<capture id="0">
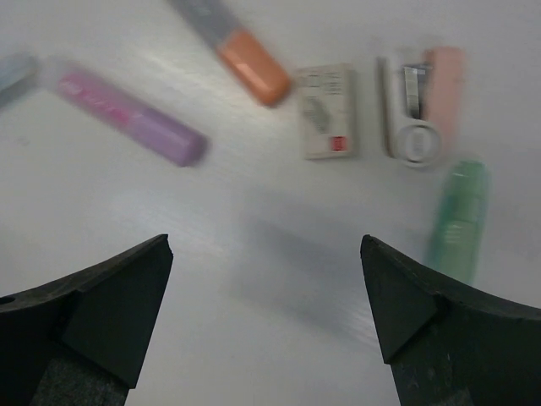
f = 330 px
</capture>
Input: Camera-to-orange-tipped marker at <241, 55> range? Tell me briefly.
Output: Roughly 7.6 inches from the viewpoint.
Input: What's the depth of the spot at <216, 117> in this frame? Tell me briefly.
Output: 8.6 inches.
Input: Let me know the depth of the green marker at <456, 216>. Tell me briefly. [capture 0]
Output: The camera is 8.0 inches from the green marker at <456, 216>.
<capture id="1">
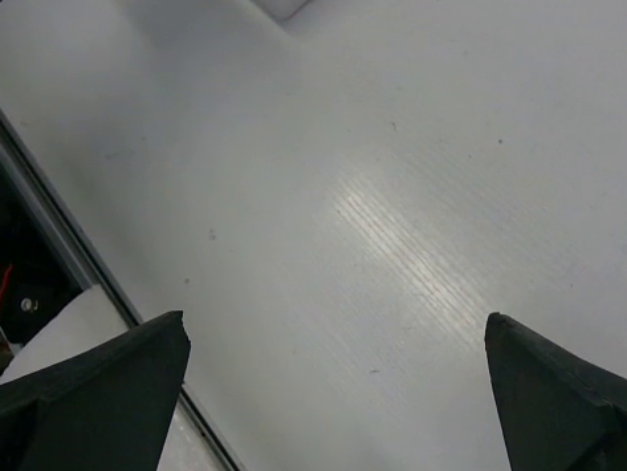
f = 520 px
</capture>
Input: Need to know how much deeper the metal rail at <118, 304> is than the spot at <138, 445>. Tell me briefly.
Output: Around 11.9 inches, I think.
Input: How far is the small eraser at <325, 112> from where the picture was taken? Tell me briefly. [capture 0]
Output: The camera is 7.7 inches from the small eraser at <325, 112>.
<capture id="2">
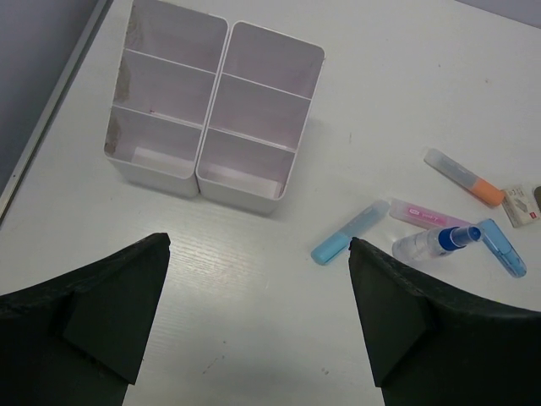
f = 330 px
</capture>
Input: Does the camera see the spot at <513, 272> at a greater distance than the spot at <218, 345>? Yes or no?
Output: yes
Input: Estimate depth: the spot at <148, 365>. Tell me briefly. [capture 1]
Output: 4.9 inches from the camera.
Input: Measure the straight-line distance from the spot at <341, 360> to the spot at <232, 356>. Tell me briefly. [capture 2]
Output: They're about 4.9 inches apart.
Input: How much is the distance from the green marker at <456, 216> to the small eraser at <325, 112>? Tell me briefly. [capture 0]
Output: About 4.0 inches apart.
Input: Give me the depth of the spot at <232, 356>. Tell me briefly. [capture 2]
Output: It's about 14.4 inches away.
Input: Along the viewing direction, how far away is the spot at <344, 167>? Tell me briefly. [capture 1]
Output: It's about 15.2 inches away.
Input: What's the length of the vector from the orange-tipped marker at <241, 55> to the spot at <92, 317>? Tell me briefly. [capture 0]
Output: It comes to 6.3 inches.
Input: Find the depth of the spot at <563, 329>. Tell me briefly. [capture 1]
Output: About 11.9 inches.
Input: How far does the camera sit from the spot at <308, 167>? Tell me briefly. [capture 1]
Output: The camera is 15.6 inches from the spot at <308, 167>.
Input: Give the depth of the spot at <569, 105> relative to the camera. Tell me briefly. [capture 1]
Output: Maybe 13.6 inches.
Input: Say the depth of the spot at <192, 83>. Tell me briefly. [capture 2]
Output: That's 13.3 inches.
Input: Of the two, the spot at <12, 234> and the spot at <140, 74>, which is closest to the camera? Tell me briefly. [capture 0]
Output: That's the spot at <140, 74>.
